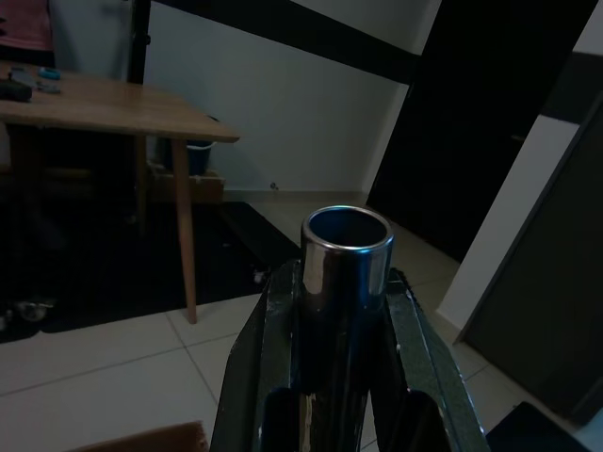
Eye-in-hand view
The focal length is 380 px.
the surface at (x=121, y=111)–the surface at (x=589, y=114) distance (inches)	51.7
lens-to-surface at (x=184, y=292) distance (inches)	50.8
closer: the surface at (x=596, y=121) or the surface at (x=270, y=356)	surface at (x=270, y=356)
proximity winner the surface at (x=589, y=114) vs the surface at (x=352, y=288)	surface at (x=352, y=288)
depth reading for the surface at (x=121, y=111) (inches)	35.8
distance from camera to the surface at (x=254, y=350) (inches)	2.7
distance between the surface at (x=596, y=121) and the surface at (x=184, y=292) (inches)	55.5
